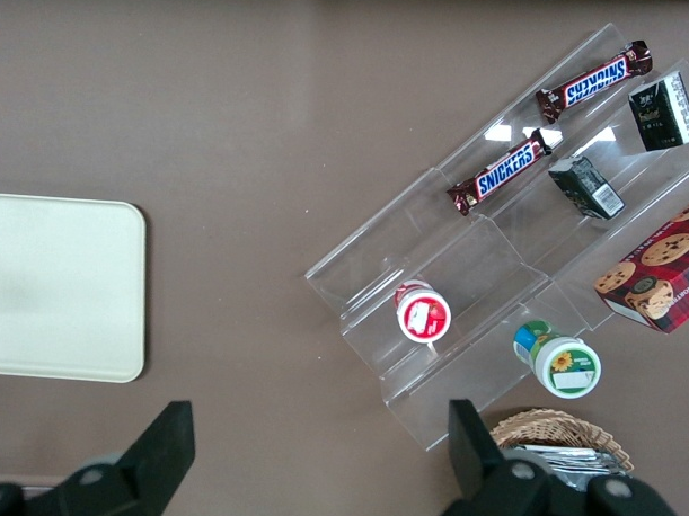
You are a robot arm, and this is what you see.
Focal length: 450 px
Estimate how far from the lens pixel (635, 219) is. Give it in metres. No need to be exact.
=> 0.51 m
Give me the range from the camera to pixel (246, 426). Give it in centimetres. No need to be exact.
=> 66 cm
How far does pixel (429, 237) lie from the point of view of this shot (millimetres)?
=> 600 mm
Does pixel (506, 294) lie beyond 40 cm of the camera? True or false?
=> True
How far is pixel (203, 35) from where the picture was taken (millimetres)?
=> 584 mm
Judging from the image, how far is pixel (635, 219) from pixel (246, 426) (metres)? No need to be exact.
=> 0.57 m
